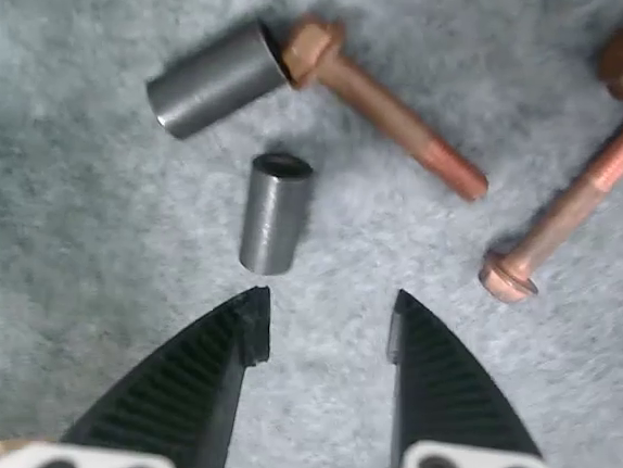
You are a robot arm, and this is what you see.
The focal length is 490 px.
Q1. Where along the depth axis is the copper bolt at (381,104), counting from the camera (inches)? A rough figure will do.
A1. 5 inches

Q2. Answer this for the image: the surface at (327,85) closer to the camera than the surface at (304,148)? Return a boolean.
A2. true

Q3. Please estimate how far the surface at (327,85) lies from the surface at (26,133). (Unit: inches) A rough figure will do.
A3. 4 inches

